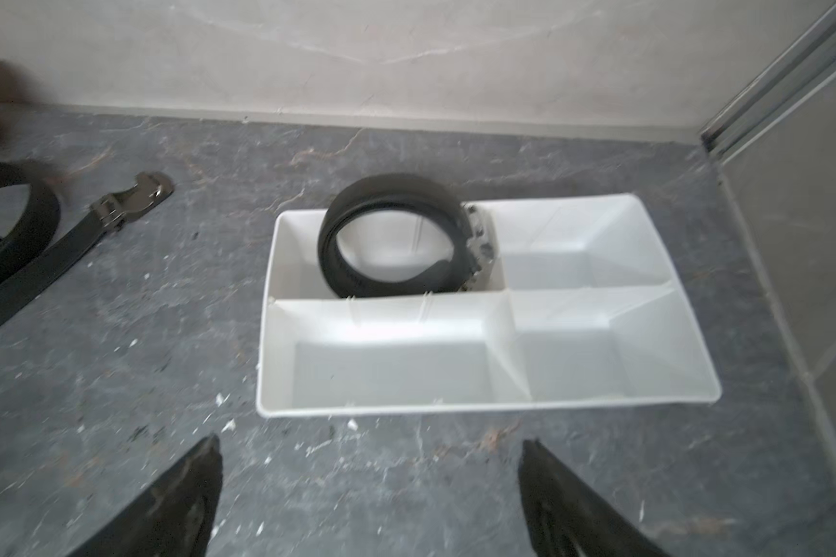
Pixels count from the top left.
Depth of the storage roll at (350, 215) from the viewer, in cm? Tell me briefly.
=> Somewhere near 25.1 cm.
Which way and how far, horizontally and vertically, to line the fingers up with the storage roll, in cm? Answer in a sentence.
=> Correction is 2.5 cm left and 1.0 cm up.
